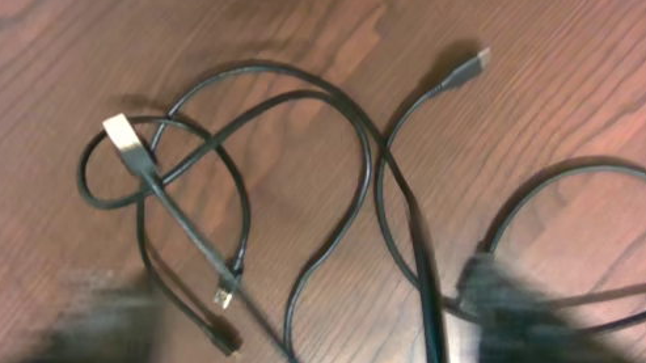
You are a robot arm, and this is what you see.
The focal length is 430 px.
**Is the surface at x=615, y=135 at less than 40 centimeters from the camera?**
Yes

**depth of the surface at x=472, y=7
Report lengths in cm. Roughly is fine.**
33

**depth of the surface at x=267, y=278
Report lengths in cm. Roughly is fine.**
34

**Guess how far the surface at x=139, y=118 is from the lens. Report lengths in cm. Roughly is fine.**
36

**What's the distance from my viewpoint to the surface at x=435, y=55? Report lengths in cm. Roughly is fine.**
33

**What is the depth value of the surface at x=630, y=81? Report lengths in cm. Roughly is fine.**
32

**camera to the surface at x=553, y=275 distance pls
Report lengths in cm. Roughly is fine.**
32

